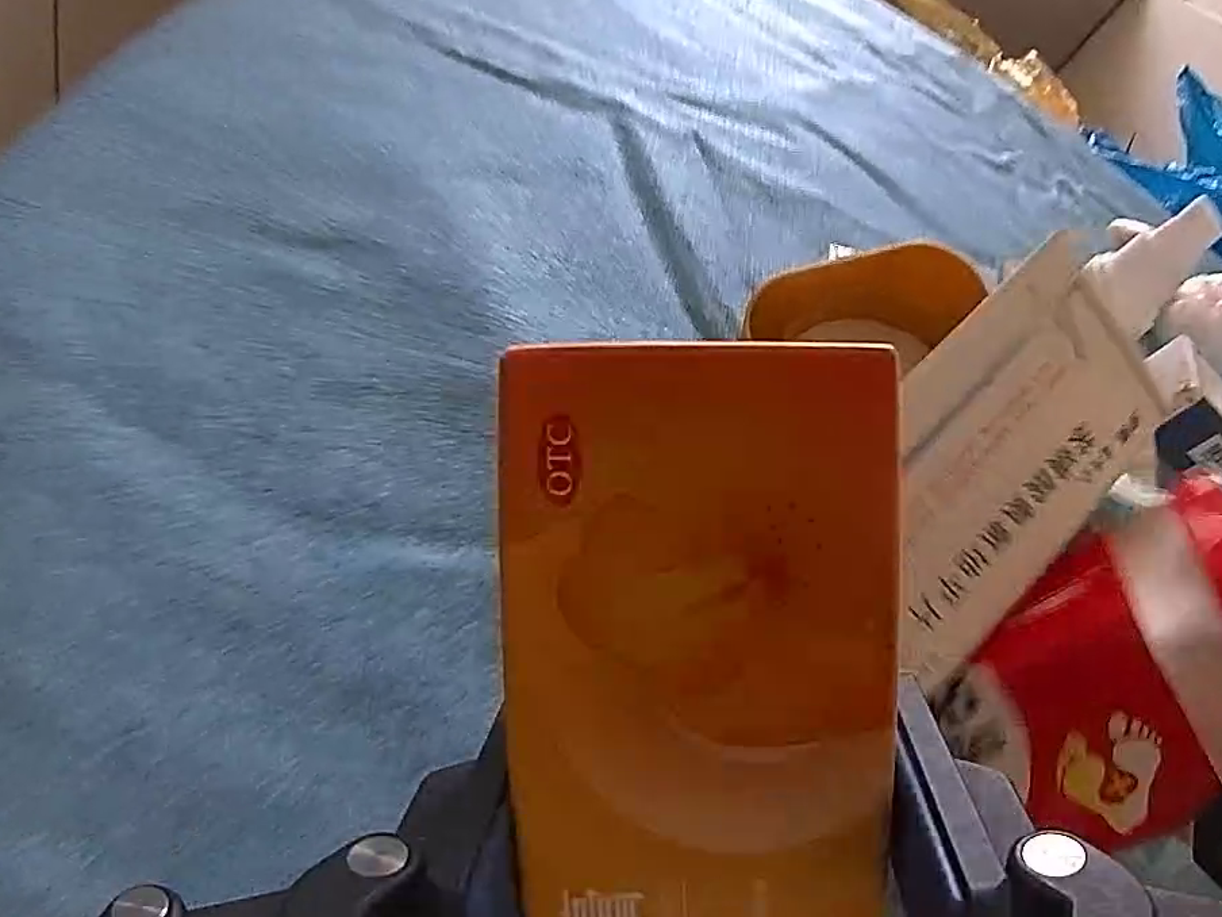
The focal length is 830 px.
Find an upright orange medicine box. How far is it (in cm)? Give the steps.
Location: (702, 607)
Edge pixels: (504, 724), (892, 721)
Size in pixels = sqrt((892 - 504)^2 + (724 - 721)^2) = 388 px
Physical size: about 4.5 cm
Distance = focal length * physical size / size in pixels = 830 * 4.5 / 388 = 9.6 cm
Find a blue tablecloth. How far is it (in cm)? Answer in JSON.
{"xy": [184, 457], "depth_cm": 13.5}
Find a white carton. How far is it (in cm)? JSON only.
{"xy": [1022, 447], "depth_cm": 15.7}
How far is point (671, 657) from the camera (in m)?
0.091
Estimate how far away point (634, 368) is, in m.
0.090
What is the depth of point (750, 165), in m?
0.276
